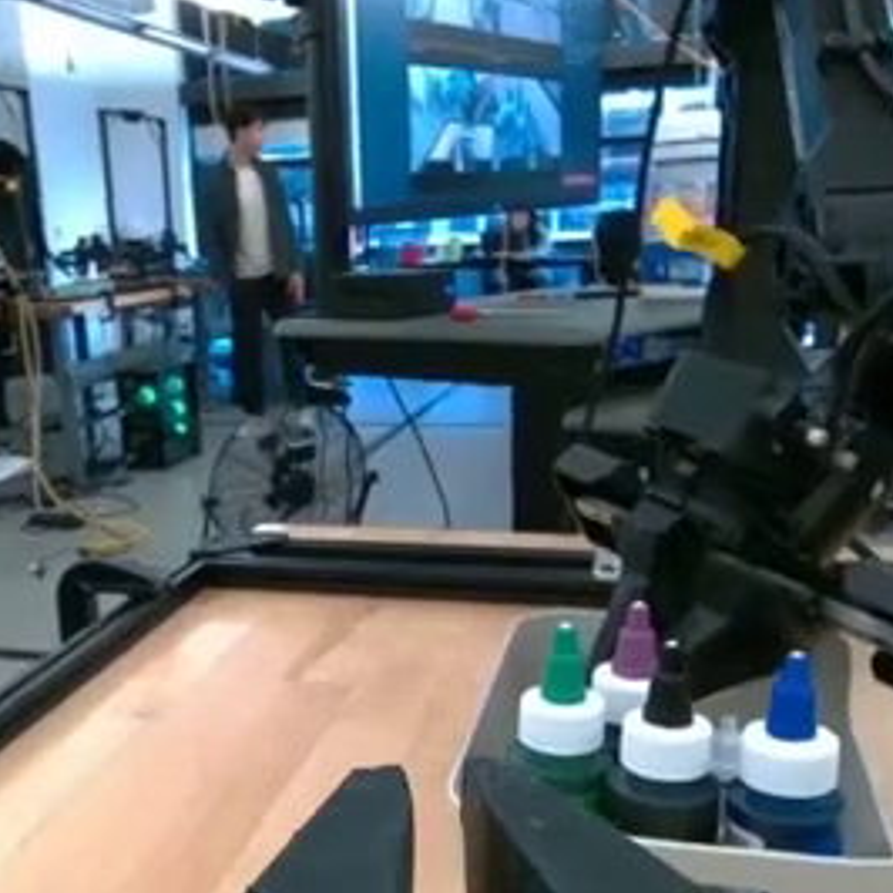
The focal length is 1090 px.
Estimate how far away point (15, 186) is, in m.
4.60
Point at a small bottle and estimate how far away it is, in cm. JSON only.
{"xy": [558, 706], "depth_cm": 35.3}
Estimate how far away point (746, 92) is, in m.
0.55
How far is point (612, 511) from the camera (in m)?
0.47
